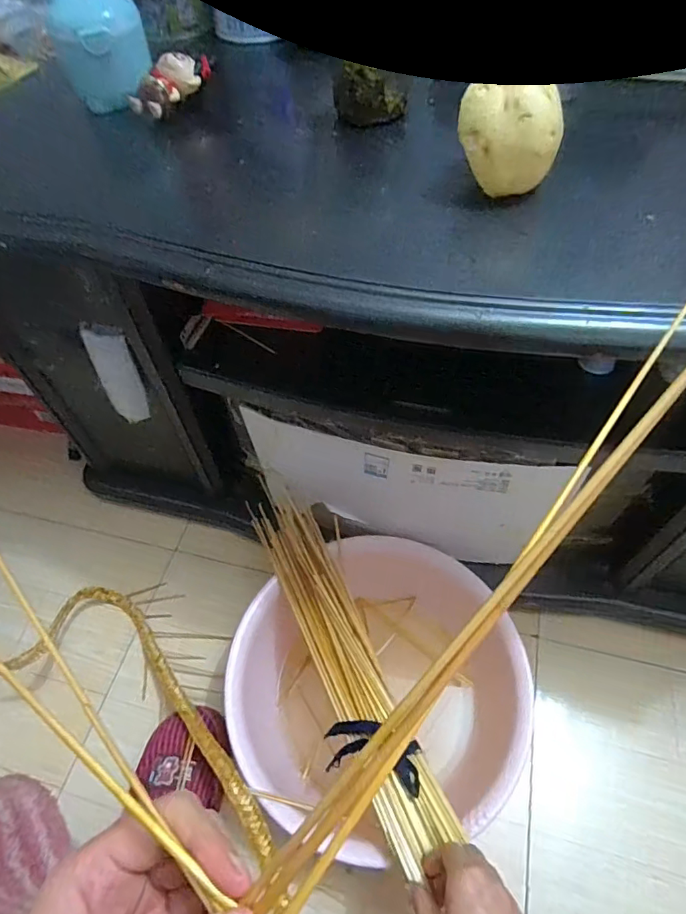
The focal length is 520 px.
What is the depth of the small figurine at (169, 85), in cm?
53.9
